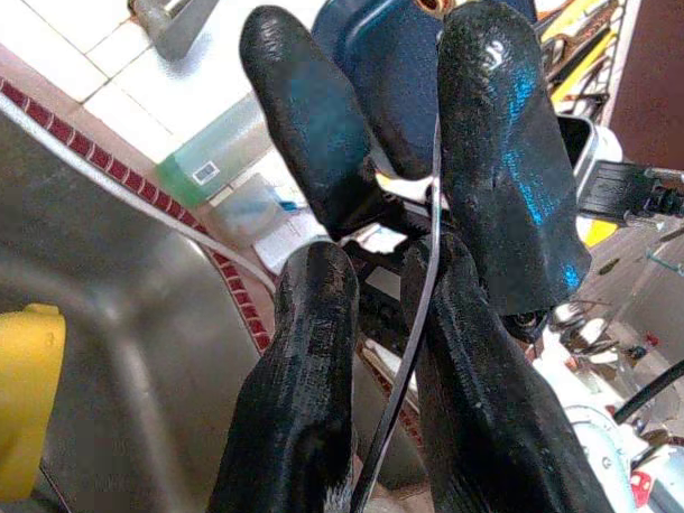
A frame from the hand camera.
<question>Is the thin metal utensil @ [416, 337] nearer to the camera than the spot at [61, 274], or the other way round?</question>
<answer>The thin metal utensil @ [416, 337].</answer>
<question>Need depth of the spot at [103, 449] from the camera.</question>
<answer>About 40.2 centimetres.</answer>
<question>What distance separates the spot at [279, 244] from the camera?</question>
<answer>About 65.4 centimetres.</answer>
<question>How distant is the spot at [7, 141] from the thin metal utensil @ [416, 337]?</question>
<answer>About 37.8 centimetres.</answer>
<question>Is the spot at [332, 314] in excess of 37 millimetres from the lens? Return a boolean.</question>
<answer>True</answer>
